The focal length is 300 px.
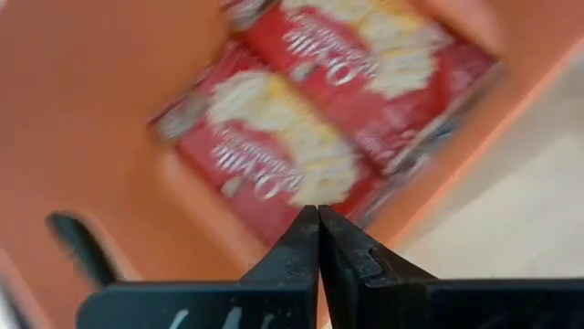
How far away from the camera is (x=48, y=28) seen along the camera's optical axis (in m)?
0.145

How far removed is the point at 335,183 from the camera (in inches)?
7.07

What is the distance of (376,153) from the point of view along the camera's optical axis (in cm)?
17.6

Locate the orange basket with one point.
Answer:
(83, 110)

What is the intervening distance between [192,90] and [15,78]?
9.2cm

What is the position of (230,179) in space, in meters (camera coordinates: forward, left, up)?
(0.193, 0.042, -0.008)

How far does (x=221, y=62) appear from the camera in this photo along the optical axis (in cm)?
20.6

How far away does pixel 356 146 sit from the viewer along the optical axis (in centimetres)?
17.9

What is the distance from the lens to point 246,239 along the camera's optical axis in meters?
0.190

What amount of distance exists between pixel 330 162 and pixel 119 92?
0.471 feet

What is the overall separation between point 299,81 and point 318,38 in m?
0.030

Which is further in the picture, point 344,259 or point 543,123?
point 543,123

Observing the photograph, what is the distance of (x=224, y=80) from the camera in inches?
8.01

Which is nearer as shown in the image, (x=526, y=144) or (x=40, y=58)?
(x=40, y=58)

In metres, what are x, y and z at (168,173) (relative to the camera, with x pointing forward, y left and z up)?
(0.207, 0.088, -0.004)

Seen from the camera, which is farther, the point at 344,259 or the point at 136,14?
the point at 136,14

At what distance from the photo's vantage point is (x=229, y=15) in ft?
0.660

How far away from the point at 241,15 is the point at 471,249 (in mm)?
211
